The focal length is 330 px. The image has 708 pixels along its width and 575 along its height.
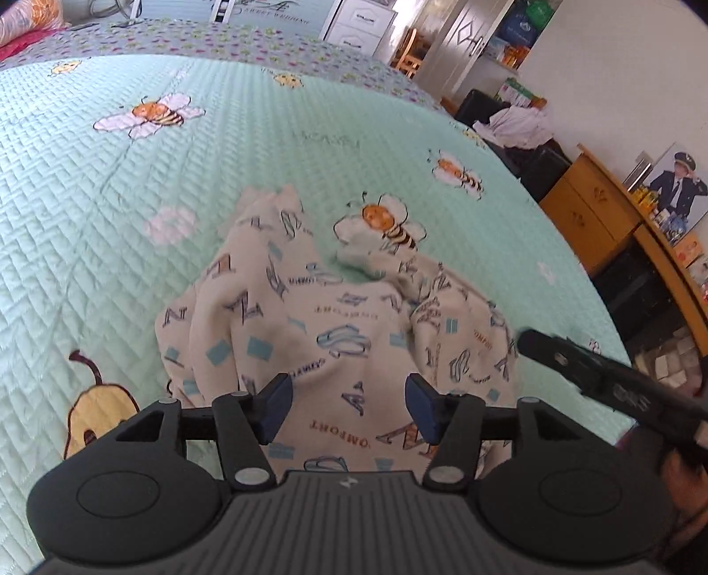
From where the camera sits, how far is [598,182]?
1009mm

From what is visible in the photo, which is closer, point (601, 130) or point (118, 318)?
point (118, 318)

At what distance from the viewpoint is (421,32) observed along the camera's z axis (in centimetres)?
335.9

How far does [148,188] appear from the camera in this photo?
11.30 inches

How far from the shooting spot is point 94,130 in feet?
1.013

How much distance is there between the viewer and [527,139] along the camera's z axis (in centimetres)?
154.6

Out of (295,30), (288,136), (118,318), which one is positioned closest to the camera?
(118,318)

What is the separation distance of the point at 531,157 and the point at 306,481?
1.544m

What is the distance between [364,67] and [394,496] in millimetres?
1347

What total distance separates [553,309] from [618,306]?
93.2 cm

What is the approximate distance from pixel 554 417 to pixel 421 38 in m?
5.057

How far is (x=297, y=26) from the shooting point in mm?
1649

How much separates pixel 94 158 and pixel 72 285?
0.200 m

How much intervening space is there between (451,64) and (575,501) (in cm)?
307.7

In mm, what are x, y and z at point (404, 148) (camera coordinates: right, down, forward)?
(111, -303, 600)

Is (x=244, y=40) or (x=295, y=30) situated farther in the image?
(x=295, y=30)

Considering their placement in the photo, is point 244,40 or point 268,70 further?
point 244,40

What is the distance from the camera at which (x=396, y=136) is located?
626mm

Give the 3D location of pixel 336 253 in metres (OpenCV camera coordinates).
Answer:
(-0.012, -0.048, 0.332)

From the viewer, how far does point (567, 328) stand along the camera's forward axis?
43.8cm

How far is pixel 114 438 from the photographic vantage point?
0.065 meters

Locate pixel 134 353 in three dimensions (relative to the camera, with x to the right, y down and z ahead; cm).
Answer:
(-14.9, 3.7, 19.4)

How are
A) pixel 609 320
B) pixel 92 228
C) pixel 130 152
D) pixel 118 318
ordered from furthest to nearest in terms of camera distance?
pixel 609 320
pixel 130 152
pixel 92 228
pixel 118 318
